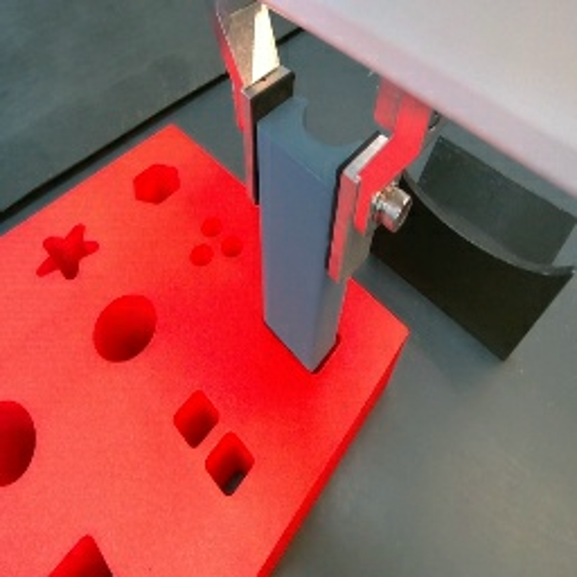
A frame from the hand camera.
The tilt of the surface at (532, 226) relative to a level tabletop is 46 degrees.
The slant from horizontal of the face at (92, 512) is 0 degrees.
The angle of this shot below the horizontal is 52 degrees.
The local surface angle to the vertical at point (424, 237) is 1 degree.
